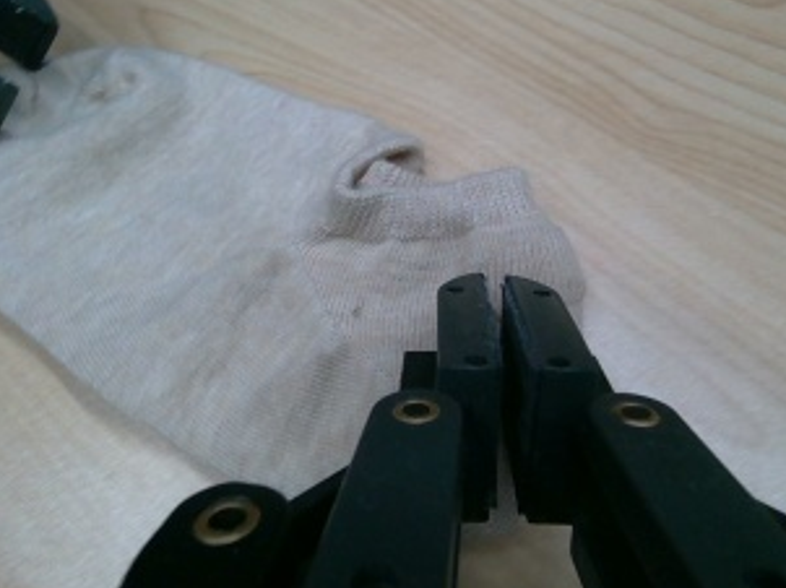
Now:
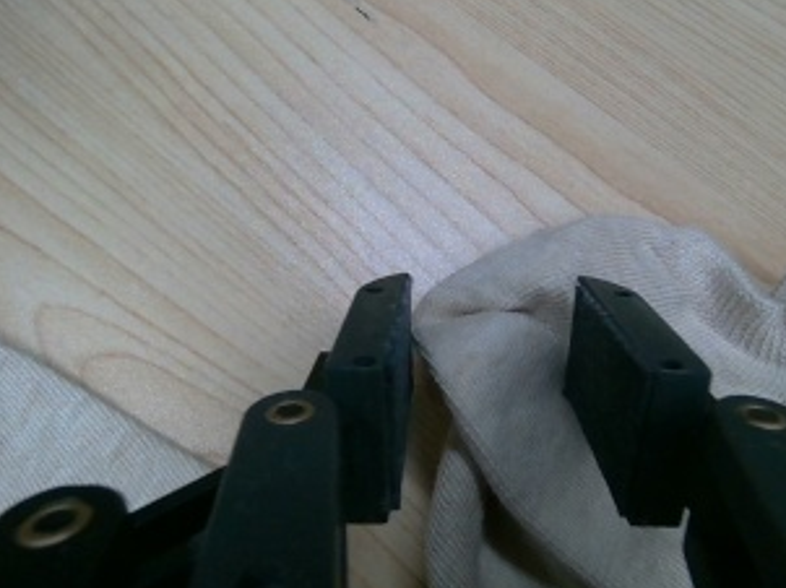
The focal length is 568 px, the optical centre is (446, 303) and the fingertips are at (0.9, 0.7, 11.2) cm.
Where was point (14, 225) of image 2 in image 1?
[183, 13]
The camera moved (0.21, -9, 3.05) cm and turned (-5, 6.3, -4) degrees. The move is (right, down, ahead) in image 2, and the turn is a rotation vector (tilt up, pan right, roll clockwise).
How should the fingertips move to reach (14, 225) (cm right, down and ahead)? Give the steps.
In image 1: (183, 13)
Lens distortion: small
Without the rotation = (183, 13) rotated by (5, -6.3, 4) degrees = (111, -95)
Disparity in y = -95 − 225 = -320 px
Pixels from centre = -95 − 303 = -398 px
Depth = (focal length × move down − pixels from centre × move ahead) ÷ disparity = (568 × (-9) − (-398) × 3.05) ÷ (-320) = (-5112 − (-1213.9)) ÷ (-320) = -3898.1 ÷ (-320) = 12.2 cm
Right of the camera = (x − centre x) × depth ÷ focal length = (14 − 446) × 12.2 ÷ 568 = -9.3 cm
Down from the camera = (y − centre y) × depth ÷ focal length = (225 − 303) × 12.2 ÷ 568 = -1.7 cm
Offset = (right, down, depth) − fingertips = (-9.3, -1.7, 12.2) − (0.9, 0.7, 11.2) = (-10.2, -2.4, 1.0) cm
Is that point where the fingertips would close? no
